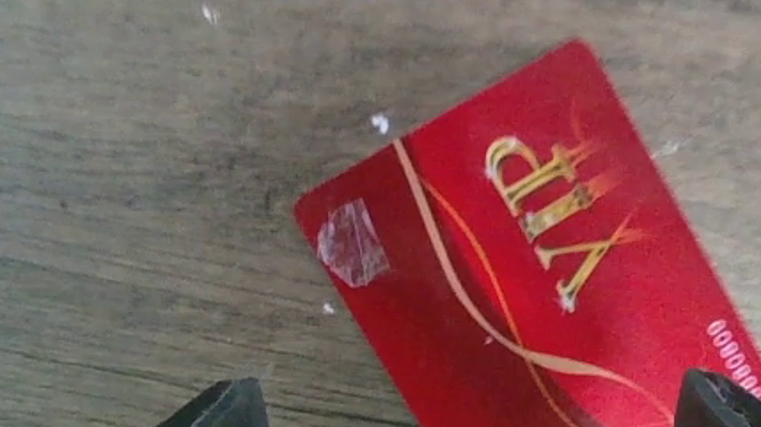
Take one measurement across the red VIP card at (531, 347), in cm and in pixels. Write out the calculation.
Physical size: about 5.3 cm
Opposite edges: (415, 415), (699, 251)
Apparent size = sqrt((699 - 415)^2 + (415 - 251)^2) = 328 px
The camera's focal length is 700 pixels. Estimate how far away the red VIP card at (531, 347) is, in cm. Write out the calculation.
Depth = focal length * physical size / apparent size = 700 * 5.3 / 328 = 11.3 cm
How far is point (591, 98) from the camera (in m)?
0.112
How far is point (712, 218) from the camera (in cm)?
11.5
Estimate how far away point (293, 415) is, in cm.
10.7
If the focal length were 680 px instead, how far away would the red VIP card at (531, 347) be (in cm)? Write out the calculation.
Depth = focal length * physical size / apparent size = 680 * 5.3 / 328 = 11.0 cm
